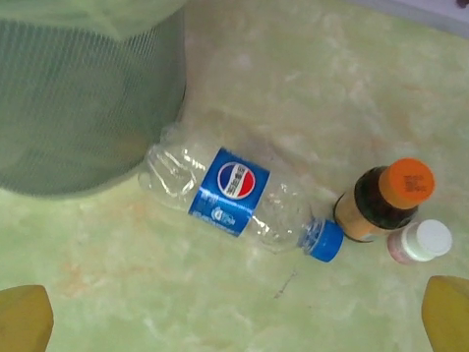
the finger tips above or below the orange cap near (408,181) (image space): Below
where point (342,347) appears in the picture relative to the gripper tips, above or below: Below
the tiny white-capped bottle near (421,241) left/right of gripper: Right
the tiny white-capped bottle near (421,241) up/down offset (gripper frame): Down 0.097 m
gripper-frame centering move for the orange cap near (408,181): Right 0.107 m and down 0.042 m
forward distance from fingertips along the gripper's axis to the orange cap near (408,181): 0.132 m
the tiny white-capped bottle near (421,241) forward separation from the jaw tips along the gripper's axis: 0.146 m
